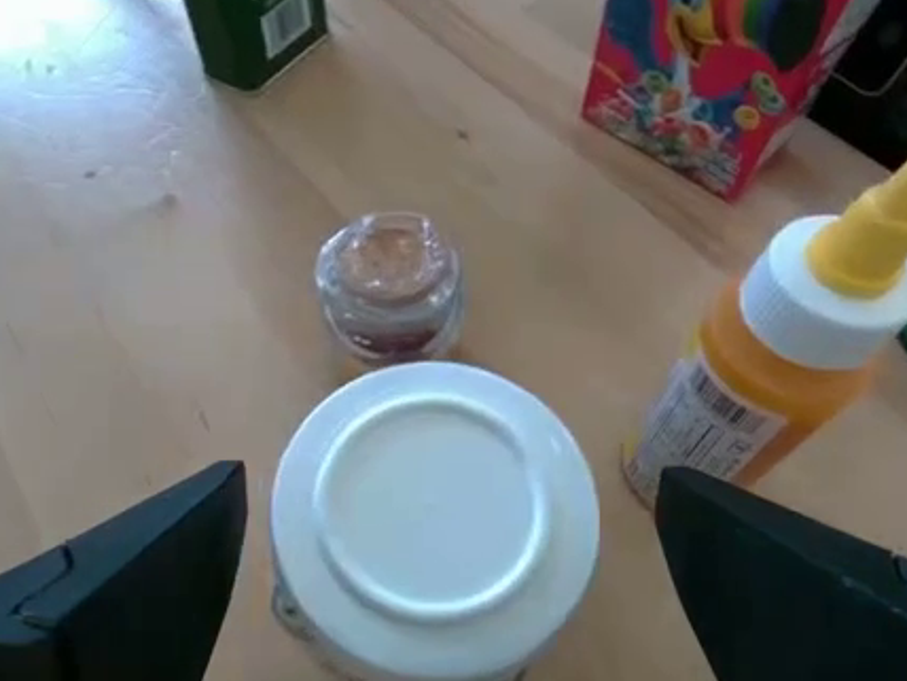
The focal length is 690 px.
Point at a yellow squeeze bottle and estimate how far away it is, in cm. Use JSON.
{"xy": [799, 323], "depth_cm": 12.5}
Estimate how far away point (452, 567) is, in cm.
8.7
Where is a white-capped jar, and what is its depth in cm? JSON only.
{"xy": [433, 497], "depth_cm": 9.2}
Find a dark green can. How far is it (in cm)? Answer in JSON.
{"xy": [259, 24], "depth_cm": 28.1}
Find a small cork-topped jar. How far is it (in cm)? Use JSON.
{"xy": [390, 285], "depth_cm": 17.4}
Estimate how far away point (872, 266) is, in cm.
11.6
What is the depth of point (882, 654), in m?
0.06
